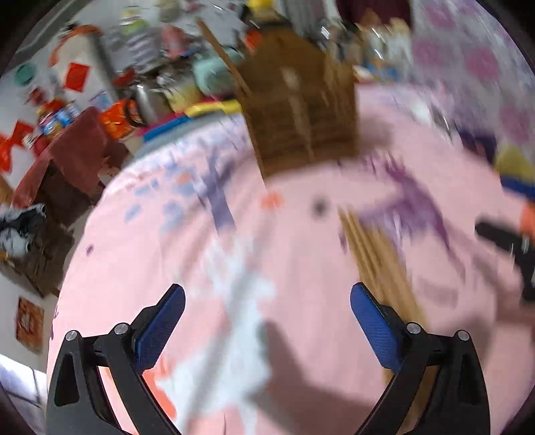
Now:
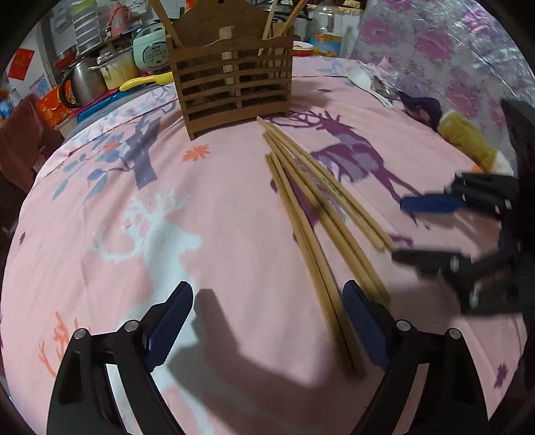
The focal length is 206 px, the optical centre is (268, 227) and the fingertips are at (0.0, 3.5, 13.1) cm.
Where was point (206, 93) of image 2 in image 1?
[277, 137]
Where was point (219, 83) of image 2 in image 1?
[288, 127]
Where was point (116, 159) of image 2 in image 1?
[191, 194]
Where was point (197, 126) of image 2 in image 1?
[270, 168]
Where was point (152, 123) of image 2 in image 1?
[225, 162]
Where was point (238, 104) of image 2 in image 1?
[307, 146]
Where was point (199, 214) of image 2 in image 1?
[274, 263]
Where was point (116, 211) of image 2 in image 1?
[196, 252]
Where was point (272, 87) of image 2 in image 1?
[337, 129]
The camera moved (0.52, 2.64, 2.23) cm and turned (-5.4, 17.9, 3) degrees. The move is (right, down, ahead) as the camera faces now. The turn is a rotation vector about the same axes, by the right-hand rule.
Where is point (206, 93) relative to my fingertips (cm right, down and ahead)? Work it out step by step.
Match in image 1: (277, 137)
Lens distortion: too large to triangulate
Estimated depth: about 18.7 cm
Right of the camera: about -6.9 cm
Down from the camera: about -15.0 cm
From the fingertips = (right, down, depth) - fingertips = (-6.9, -15.0, 18.7) - (0.0, 3.5, 13.1) = (-6.9, -18.5, 5.6) cm
Would closing now pinch that exact spot? no
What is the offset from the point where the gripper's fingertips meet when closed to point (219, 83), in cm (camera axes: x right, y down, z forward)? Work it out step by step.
Match in image 1: (288, 127)
Lens distortion: too large to triangulate
Estimated depth: about 18.7 cm
Right of the camera: about -5.5 cm
Down from the camera: about -16.4 cm
From the fingertips = (right, down, depth) - fingertips = (-5.5, -16.4, 18.7) - (0.0, 3.5, 13.1) = (-5.5, -19.9, 5.6) cm
Would closing now pinch that exact spot? no
